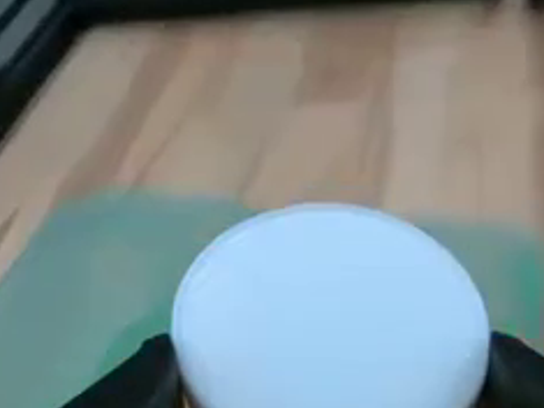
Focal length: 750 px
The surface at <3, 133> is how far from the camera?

0.494 metres

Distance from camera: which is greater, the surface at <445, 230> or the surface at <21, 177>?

the surface at <21, 177>

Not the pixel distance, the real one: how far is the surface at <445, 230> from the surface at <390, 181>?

0.045 metres

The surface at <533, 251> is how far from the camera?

0.321 metres

